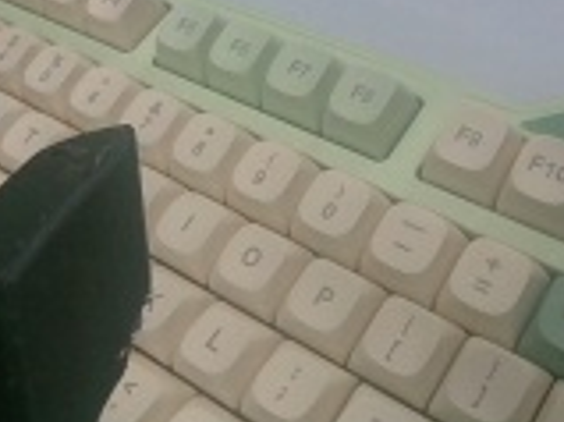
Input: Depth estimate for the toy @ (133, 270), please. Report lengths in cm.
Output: toy not visible
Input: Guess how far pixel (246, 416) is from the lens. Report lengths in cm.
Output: ~15.4cm
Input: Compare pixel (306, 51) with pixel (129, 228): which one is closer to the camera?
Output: pixel (129, 228)
